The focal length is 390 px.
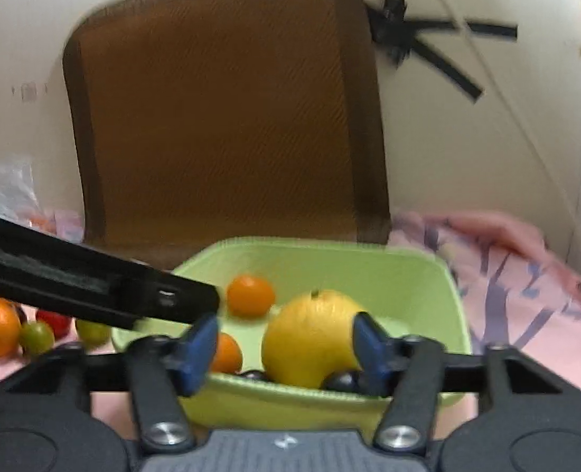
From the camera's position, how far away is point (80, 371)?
0.075 m

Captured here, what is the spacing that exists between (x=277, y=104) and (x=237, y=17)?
0.361ft

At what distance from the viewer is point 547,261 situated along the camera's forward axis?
0.347m

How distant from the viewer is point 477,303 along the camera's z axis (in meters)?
0.300

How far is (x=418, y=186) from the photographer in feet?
1.379

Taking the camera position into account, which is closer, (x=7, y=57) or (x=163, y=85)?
(x=163, y=85)

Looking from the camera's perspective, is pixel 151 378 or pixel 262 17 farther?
pixel 262 17

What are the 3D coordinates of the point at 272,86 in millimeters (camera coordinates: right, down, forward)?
(-19, -158, 397)

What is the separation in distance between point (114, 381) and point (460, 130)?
42.0 centimetres

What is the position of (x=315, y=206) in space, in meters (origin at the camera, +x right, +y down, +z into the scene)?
(0.027, -0.032, 0.427)

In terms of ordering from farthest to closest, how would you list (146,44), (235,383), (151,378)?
(146,44)
(235,383)
(151,378)

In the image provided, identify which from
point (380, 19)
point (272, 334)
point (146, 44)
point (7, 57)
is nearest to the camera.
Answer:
point (272, 334)

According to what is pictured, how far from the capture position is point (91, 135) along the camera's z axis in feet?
1.504

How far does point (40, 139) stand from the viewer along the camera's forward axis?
0.484 metres

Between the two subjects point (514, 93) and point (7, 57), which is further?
point (7, 57)

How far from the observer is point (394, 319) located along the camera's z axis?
0.282m

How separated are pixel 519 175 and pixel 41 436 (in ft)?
1.574

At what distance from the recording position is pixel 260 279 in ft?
0.957

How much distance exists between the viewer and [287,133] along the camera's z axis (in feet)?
1.341

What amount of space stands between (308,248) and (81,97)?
14.73 inches

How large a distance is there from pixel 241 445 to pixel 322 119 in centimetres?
37.9

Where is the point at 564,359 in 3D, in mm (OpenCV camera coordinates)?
(186, 85, 210)

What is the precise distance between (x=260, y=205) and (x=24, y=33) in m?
0.458
